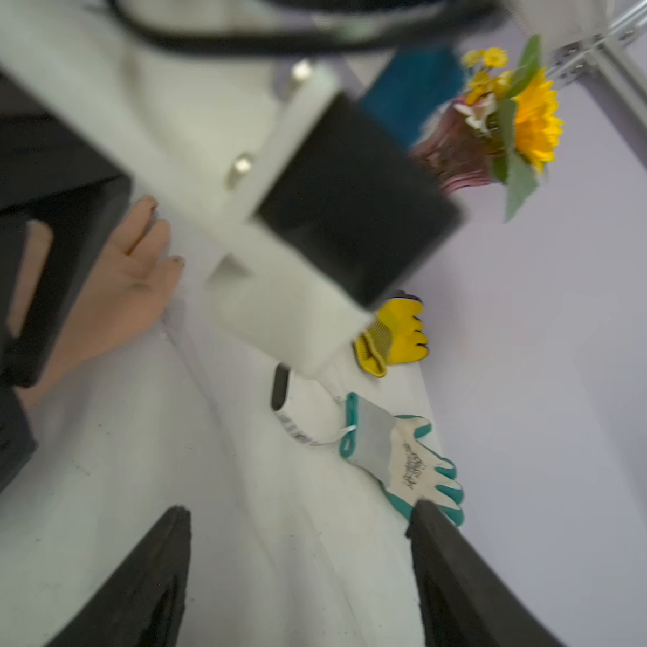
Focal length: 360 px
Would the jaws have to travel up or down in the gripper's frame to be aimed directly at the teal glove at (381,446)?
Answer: Down.
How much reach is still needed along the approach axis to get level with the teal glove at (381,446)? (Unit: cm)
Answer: Around 23.0 centimetres.
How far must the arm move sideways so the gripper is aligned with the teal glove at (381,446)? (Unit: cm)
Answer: 8.8 centimetres to the right.
